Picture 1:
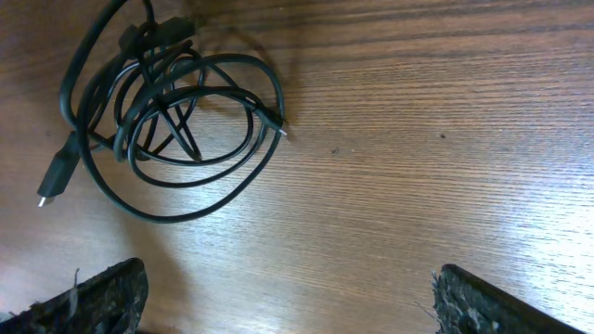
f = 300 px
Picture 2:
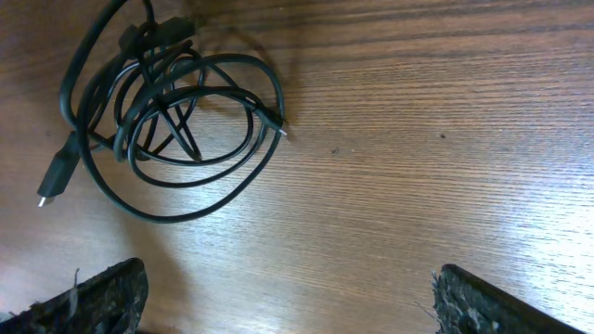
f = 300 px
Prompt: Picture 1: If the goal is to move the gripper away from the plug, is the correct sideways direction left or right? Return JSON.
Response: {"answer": "right"}

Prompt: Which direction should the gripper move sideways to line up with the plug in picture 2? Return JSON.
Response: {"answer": "left"}

